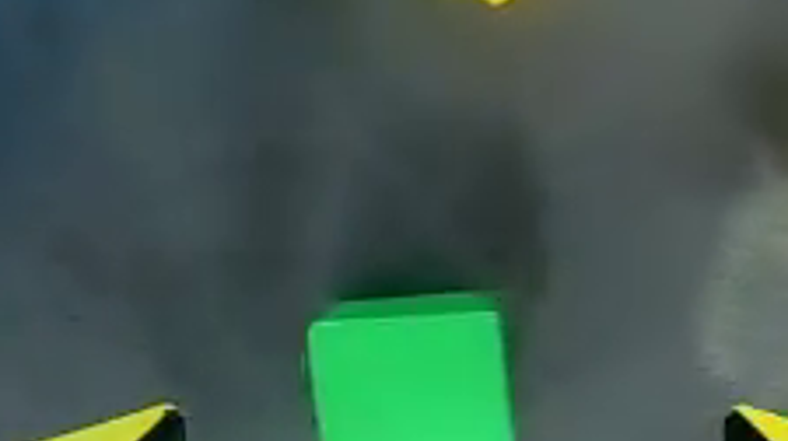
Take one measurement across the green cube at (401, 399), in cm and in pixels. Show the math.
Real span ~ 3.0 cm
Endpoints: (314, 408), (512, 388)
Span in pixels = sqrt((512 - 314)**2 + (408 - 388)**2) = 199 px
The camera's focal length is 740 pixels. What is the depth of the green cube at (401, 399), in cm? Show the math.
Depth = focal length * real span / span in pixels = 740 * 3.0 / 199 = 11.2 cm
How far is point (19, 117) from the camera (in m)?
0.137
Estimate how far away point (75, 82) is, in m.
0.139
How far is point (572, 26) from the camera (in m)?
0.143
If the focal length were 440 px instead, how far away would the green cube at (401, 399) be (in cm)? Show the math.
Depth = focal length * real span / span in pixels = 440 * 3.0 / 199 = 6.6 cm
